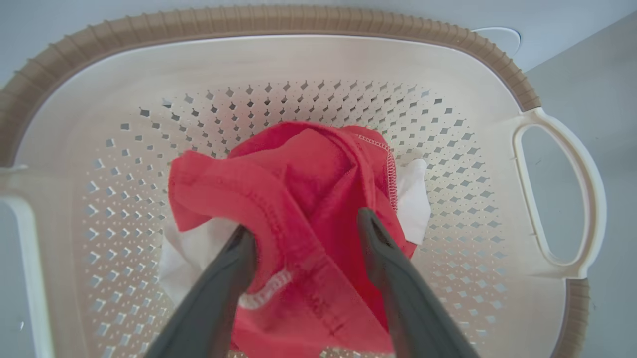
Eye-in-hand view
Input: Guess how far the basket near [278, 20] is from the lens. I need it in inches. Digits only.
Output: 5.5
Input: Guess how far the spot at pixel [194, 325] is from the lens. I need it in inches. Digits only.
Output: 2.3
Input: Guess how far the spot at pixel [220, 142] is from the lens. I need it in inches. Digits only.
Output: 7.9
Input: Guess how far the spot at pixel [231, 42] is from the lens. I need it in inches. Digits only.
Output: 5.3
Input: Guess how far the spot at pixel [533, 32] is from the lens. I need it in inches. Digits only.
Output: 8.1
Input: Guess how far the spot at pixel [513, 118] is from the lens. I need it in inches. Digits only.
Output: 6.4
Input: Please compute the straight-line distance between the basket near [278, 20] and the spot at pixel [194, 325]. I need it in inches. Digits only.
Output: 6.2
